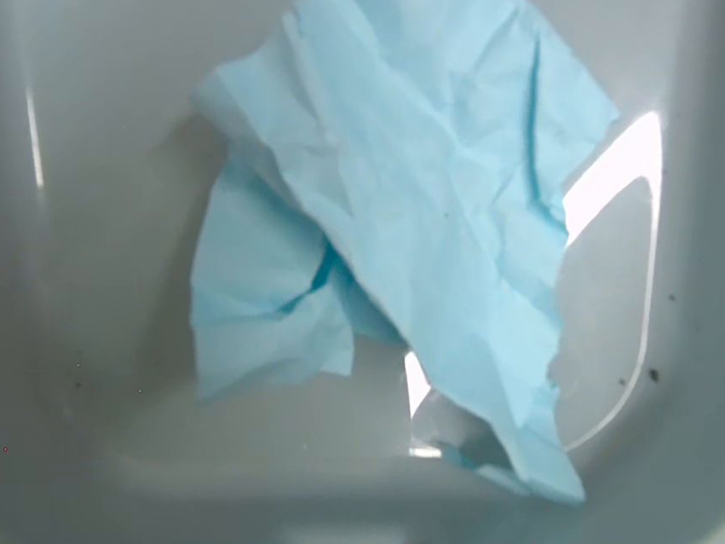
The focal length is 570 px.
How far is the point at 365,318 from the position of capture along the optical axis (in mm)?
95

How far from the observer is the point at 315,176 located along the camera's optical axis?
8.7cm

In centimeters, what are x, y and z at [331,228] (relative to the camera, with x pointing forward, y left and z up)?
(8.7, 0.5, 0.6)

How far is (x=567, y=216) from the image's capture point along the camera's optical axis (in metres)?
0.100

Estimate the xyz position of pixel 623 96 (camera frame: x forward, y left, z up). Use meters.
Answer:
(0.100, -0.046, 0.029)

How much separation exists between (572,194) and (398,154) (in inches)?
1.30

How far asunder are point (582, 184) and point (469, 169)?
0.073 feet

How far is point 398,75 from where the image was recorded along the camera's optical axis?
9.1 cm

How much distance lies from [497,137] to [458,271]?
0.071ft

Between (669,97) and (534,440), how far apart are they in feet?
0.197

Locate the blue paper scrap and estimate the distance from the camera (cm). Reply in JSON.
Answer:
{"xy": [401, 192], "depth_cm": 9.0}

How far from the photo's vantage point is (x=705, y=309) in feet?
0.310

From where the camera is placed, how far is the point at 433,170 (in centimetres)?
9.1

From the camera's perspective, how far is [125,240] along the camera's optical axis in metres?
0.098

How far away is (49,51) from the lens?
96 mm
